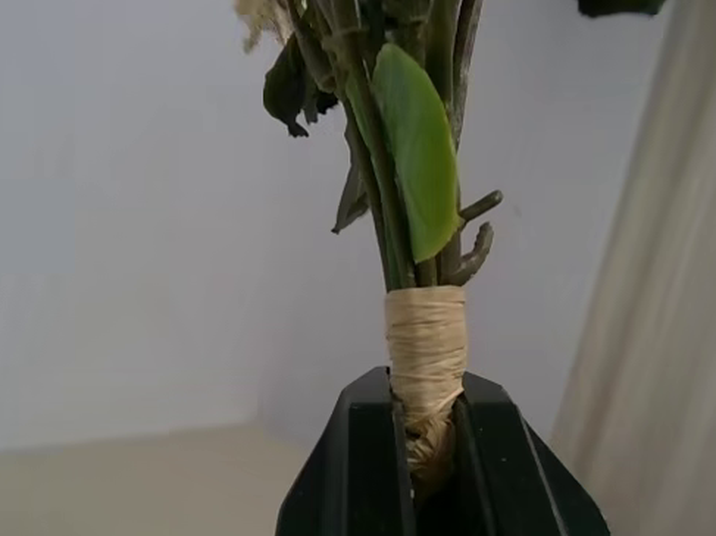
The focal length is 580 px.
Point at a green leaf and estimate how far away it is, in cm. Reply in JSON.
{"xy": [405, 93], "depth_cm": 7.9}
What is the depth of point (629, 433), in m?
1.178
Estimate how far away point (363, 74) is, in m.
0.086
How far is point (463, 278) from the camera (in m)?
0.082
